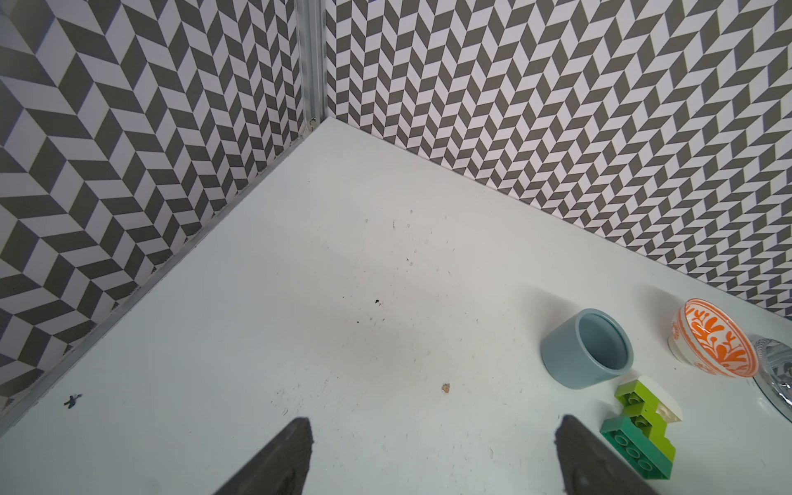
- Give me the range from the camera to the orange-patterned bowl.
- about 42.3 cm
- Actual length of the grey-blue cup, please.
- about 9.9 cm
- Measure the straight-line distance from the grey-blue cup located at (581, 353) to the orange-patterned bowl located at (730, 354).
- about 32.0 cm
